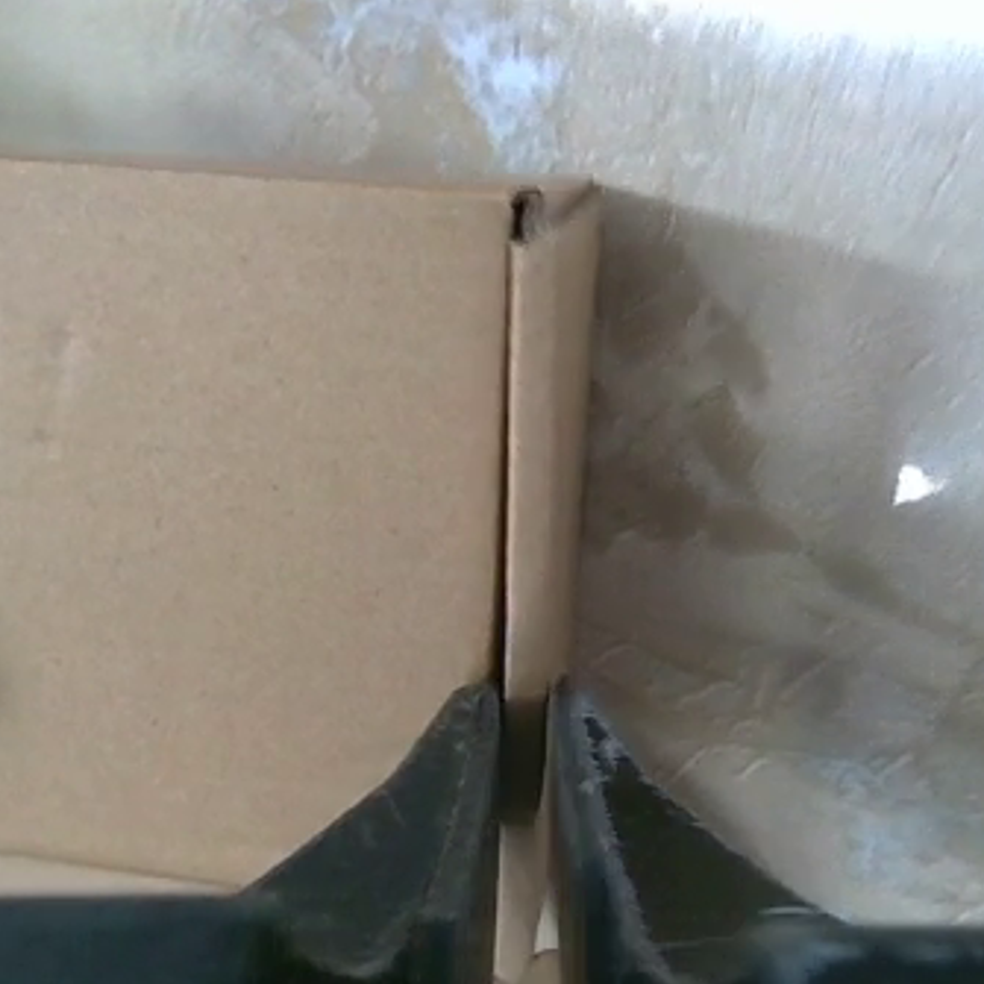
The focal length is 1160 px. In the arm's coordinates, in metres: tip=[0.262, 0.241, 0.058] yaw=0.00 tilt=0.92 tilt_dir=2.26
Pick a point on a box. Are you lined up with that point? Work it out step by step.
Box: pixel (207, 453)
Where the gripper would land if it went straight down: (523, 706)
Offset right in the image ≈ -0.029 m
Offset up in the image ≈ 0.033 m
Image right, in the arm's axes = (cos(yaw), sin(yaw)) = (cos(0.00), sin(0.00)) = (1.000, 0.000)
Image up, in the arm's axes = (-sin(yaw), cos(yaw)) = (0.000, 1.000)
Move = offset right · image right + offset up · image up = -0.029 · (1.000, 0.000) + 0.033 · (0.000, 1.000) = (-0.029, 0.033) m
Target = tip + move = (0.262, 0.241) + (-0.029, 0.033) = (0.233, 0.274) m
Distance to move = √((-0.029)² + 0.033²) = 0.044 m
Lined up (within 0.02 m)? 0.044 ≥ 0.02, so no
